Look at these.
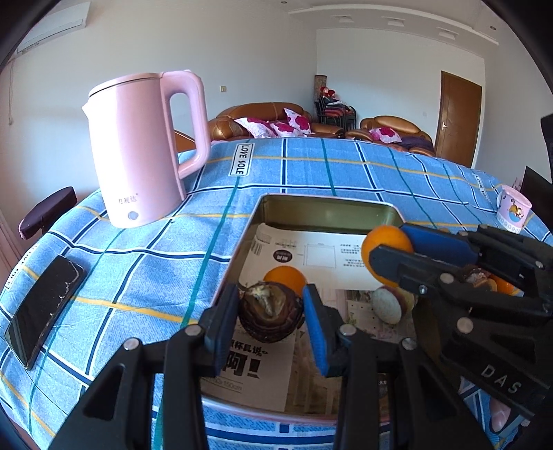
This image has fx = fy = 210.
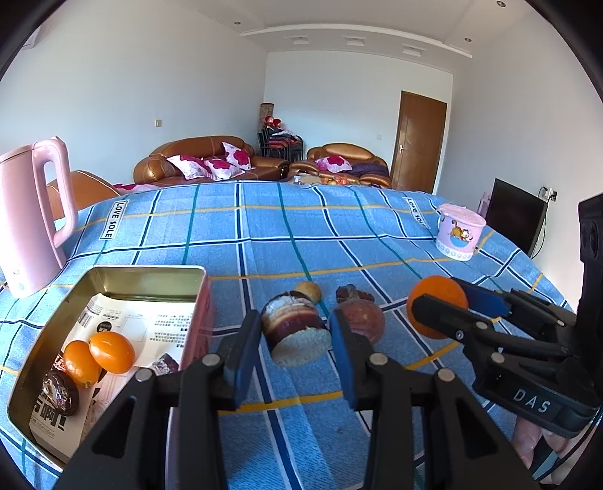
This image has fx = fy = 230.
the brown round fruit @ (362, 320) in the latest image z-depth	17 cm.
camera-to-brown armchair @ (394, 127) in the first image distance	280 cm.
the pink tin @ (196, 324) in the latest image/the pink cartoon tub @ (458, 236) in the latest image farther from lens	The pink cartoon tub.
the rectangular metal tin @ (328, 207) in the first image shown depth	22 cm.
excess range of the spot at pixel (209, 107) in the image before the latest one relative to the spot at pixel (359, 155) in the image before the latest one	177 cm.
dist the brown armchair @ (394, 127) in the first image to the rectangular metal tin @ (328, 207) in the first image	377 cm.
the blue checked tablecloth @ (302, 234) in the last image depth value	36 cm.
